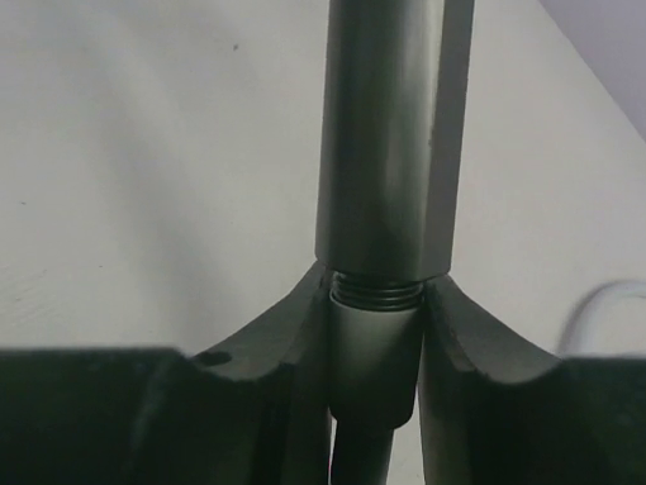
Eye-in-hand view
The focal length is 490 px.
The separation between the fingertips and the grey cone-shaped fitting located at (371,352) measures 40 millimetres.
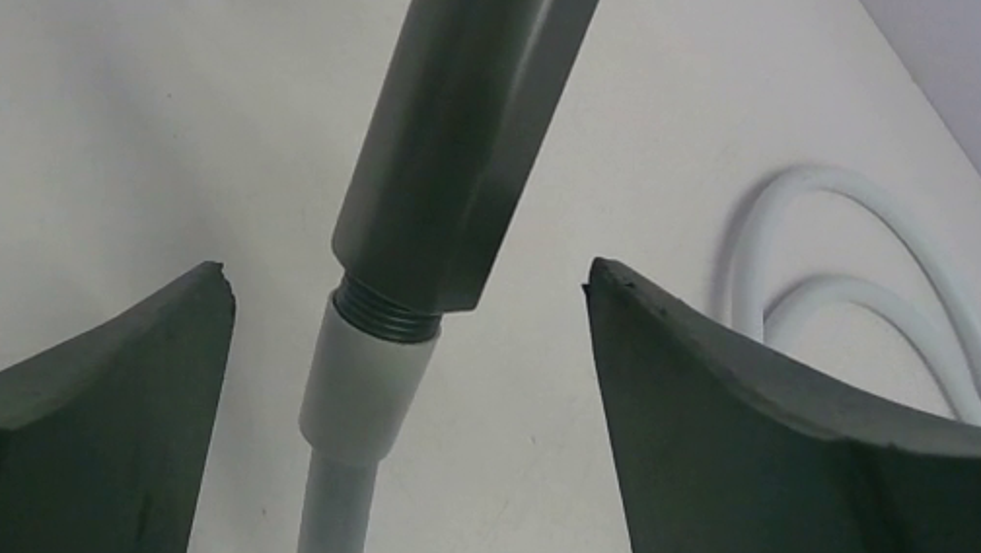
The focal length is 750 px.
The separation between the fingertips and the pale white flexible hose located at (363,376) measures 24 millimetres.
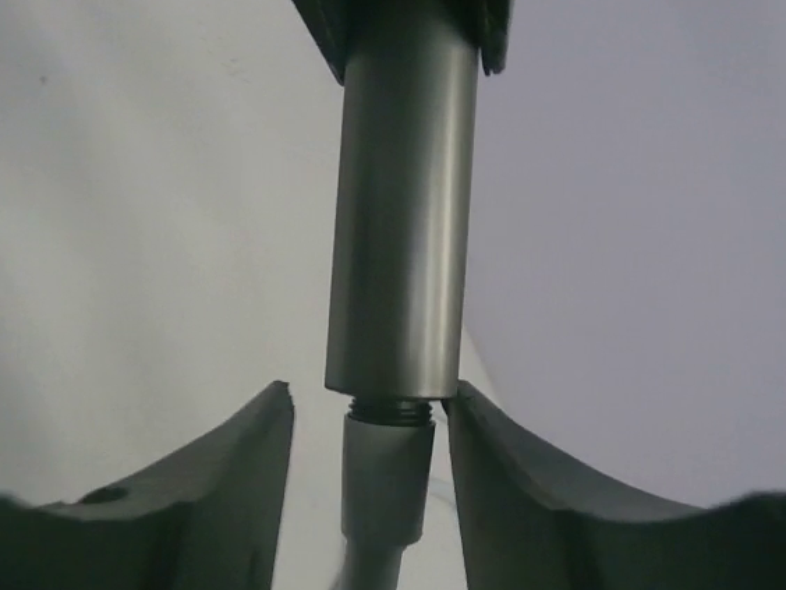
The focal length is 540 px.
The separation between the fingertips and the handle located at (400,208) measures 51 millimetres.
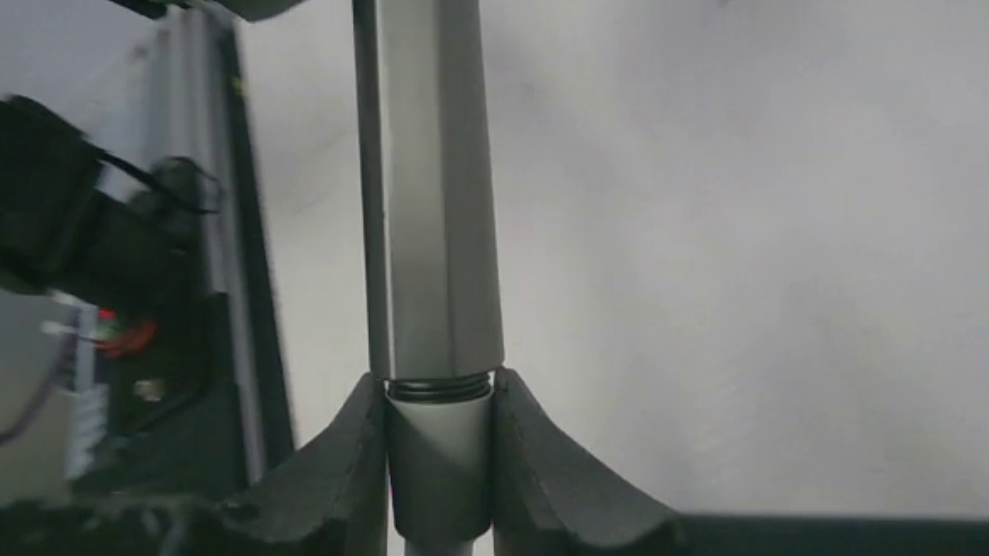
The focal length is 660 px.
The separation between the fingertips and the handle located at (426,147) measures 55 millimetres.
